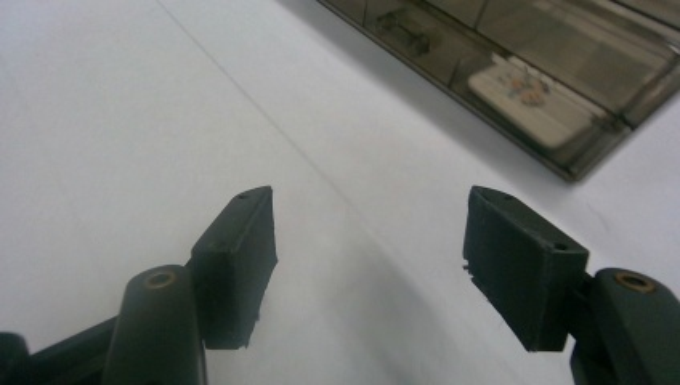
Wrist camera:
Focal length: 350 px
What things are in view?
Gripper fingers, a clear compartment box, a white surface
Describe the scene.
Two dark gripper fingers are open above a white surface with a faint line running across it. At the top right is a see-through, smoky-coloured box with compartments, and a pale item with a colourful pattern is visible in it.
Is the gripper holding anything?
No, there is nothing between its fingers.
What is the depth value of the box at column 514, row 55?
6.1 in
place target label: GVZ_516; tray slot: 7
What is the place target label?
GVZ_516
